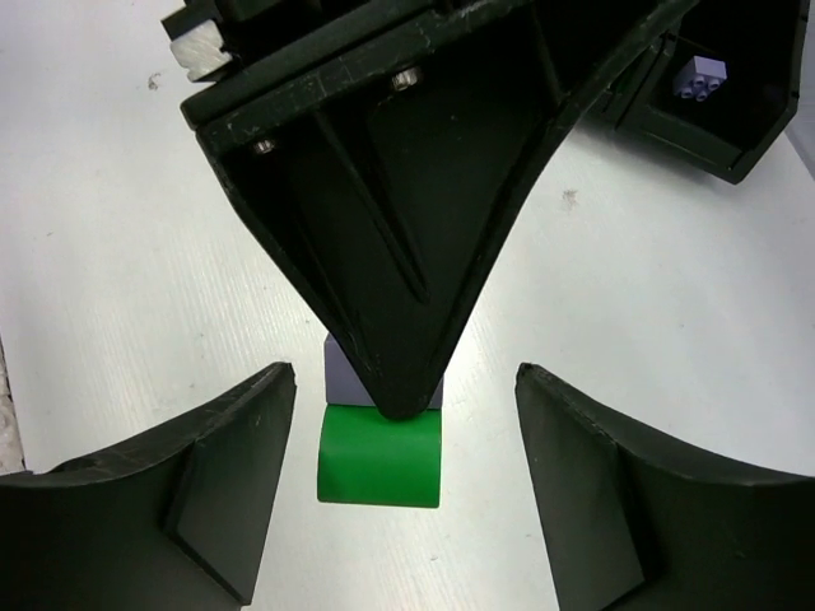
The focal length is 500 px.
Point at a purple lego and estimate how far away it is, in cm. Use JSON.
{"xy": [703, 75], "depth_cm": 45.9}
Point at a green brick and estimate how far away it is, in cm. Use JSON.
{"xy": [377, 461], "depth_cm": 12.4}
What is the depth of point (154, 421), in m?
0.327
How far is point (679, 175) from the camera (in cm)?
45.6
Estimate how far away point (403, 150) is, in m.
0.097
